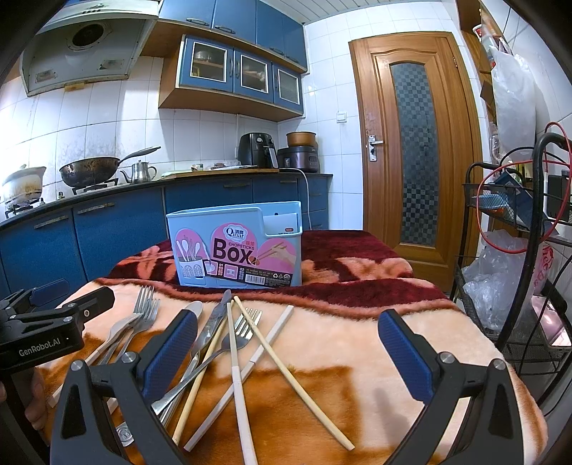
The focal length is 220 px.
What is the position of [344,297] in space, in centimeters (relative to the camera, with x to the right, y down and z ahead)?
(6.9, 5.9, 25.1)

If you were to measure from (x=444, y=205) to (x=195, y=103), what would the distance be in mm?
1715

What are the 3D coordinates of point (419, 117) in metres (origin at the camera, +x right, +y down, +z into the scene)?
(0.850, -0.839, 1.034)

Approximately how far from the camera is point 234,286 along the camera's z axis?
0.956 feet

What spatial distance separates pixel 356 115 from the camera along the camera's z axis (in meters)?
1.33

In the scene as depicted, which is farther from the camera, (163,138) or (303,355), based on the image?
(163,138)

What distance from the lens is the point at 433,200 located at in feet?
3.78

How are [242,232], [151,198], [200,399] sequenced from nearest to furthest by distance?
[200,399] < [242,232] < [151,198]

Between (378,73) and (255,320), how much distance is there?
65.19 inches

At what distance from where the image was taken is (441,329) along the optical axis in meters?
0.17

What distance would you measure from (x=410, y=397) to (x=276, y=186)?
3.966 feet

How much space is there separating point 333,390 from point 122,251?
2.719ft

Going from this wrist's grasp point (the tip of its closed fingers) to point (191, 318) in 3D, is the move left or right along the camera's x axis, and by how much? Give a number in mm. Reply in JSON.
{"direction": "left", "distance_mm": 49}

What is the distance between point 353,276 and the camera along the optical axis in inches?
13.13

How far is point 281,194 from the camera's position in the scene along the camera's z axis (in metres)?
1.26

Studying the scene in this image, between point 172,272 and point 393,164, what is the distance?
1380 mm

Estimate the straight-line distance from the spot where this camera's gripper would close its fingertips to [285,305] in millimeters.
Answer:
117

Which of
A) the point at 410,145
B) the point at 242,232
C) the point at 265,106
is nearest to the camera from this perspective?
the point at 242,232

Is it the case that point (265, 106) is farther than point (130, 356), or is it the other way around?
point (265, 106)

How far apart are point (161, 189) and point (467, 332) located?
0.94m

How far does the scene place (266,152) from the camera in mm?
1317

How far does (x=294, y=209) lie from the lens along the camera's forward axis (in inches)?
12.58

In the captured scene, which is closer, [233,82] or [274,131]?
[233,82]

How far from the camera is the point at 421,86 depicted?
3.074 feet

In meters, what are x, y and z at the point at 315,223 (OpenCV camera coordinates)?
(0.212, -0.181, 1.590)

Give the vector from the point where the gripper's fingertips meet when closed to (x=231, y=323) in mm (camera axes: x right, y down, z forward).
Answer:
(-52, 33, 62)

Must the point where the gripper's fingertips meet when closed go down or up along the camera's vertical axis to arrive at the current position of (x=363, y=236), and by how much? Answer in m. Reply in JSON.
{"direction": "up", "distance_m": 0.066}
